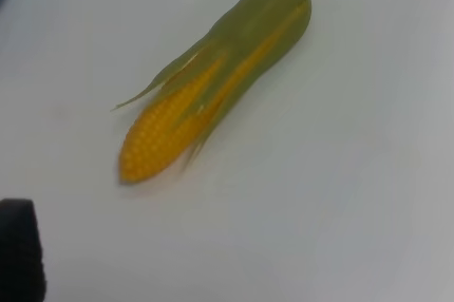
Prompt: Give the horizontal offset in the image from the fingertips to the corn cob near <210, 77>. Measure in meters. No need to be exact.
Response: 0.05 meters left

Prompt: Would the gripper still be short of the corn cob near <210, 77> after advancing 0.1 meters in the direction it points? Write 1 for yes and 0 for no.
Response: 1

